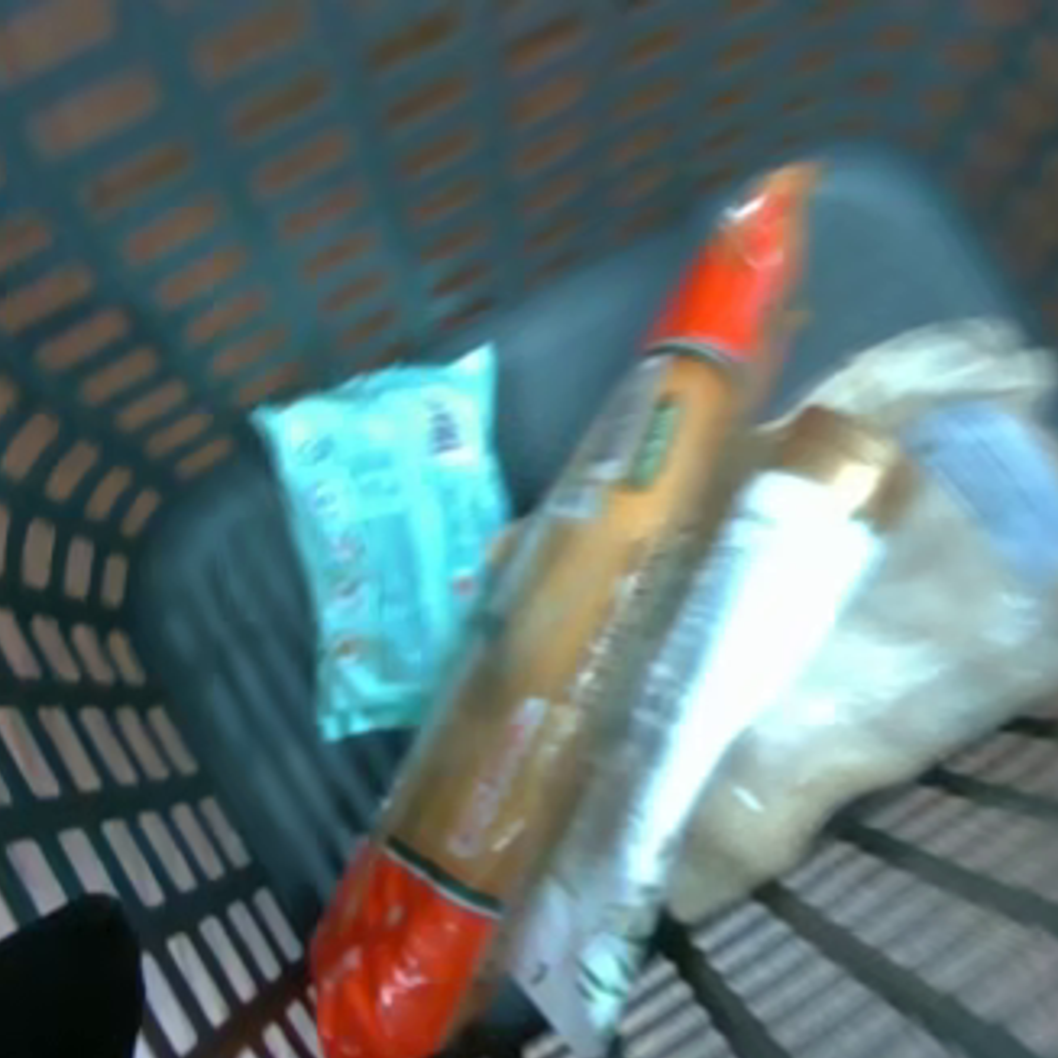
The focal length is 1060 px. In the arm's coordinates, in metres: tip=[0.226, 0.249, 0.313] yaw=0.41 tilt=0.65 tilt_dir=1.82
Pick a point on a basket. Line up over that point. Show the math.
Basket: at (4, 231)
Going straight down, the gripper lands at: (532, 837)
Gap right in the image ~ -0.125 m
Gap up in the image ~ 0.136 m
Image right, in the arm's axes = (cos(yaw), sin(yaw)) = (cos(0.41), sin(0.41)) = (0.917, 0.399)
Image up, in the arm's axes = (-sin(yaw), cos(yaw)) = (-0.399, 0.917)
Move = gap right * image right + gap up * image up = -0.125 * (0.917, 0.399) + 0.136 * (-0.399, 0.917) = (-0.169, 0.075) m
Target = tip + move = (0.226, 0.249) + (-0.169, 0.075) = (0.057, 0.324) m
Distance to move = sqrt((-0.169)**2 + 0.075**2) = 0.185 m
Already lined up (within 0.02 m)? 0.185 >= 0.02, so no
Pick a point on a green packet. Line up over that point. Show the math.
Green packet: at (380, 448)
Going straight down, the gripper lands at: (532, 837)
Gap right in the image ~ -0.055 m
Gap up in the image ~ 0.131 m
Image right, in the arm's axes = (cos(yaw), sin(yaw)) = (cos(0.41), sin(0.41)) = (0.917, 0.399)
Image up, in the arm's axes = (-sin(yaw), cos(yaw)) = (-0.399, 0.917)
Move = gap right * image right + gap up * image up = -0.055 * (0.917, 0.399) + 0.131 * (-0.399, 0.917) = (-0.103, 0.098) m
Target = tip + move = (0.226, 0.249) + (-0.103, 0.098) = (0.123, 0.347) m
Distance to move = sqrt((-0.103)**2 + 0.098**2) = 0.142 m
Already lined up (within 0.02 m)? 0.142 >= 0.02, so no
